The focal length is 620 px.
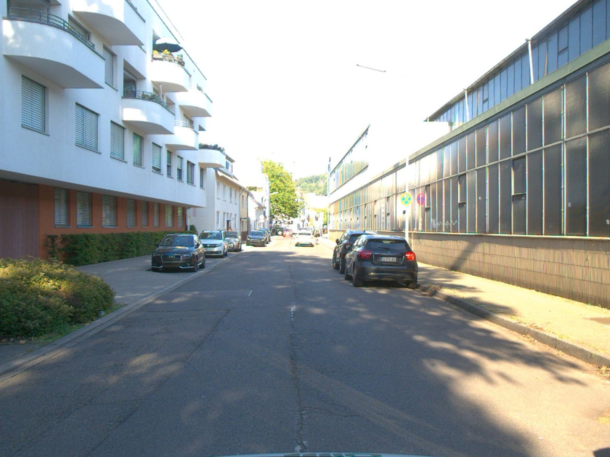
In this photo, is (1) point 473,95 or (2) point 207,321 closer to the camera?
(2) point 207,321

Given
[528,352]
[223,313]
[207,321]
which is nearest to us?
[528,352]

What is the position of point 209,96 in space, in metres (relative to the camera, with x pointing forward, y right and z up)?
(43.66, -6.75, 8.96)

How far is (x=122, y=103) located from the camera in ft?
93.4

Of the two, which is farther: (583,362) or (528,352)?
(528,352)

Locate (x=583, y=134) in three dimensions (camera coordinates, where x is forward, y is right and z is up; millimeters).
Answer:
(12216, 5518, 1782)

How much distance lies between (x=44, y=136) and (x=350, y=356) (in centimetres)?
1636

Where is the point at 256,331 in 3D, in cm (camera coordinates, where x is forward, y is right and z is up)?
(937, -75, -149)

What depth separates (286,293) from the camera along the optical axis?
14869mm

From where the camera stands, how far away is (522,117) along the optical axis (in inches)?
600

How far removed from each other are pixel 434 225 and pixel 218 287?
10.8 meters

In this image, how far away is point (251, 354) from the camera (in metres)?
7.58

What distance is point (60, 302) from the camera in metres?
10.2

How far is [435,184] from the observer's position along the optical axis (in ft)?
79.7

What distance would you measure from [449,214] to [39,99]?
14553 millimetres

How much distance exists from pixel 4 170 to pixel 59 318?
10.4 metres

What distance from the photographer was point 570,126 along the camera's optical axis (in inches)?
512

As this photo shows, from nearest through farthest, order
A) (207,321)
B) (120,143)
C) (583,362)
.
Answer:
(583,362) → (207,321) → (120,143)

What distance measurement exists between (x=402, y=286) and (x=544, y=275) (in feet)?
15.2

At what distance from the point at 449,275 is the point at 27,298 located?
13.1 m

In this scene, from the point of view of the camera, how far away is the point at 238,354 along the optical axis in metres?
7.71

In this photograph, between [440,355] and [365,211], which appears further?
[365,211]

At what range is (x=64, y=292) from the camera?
10797mm
